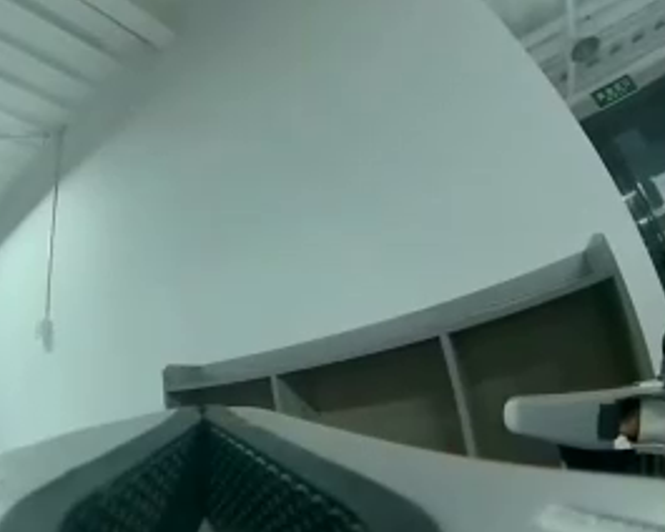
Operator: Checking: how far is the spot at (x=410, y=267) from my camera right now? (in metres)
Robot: 0.764 metres.
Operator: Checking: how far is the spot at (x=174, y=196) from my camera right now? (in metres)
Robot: 1.118 metres.
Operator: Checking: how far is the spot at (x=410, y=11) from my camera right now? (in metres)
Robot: 0.852 metres.
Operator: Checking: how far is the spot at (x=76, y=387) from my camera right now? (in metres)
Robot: 1.168 metres.
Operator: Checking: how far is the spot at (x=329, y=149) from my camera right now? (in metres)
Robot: 0.891 metres.
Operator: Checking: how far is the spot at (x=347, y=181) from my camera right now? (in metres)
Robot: 0.855 metres.
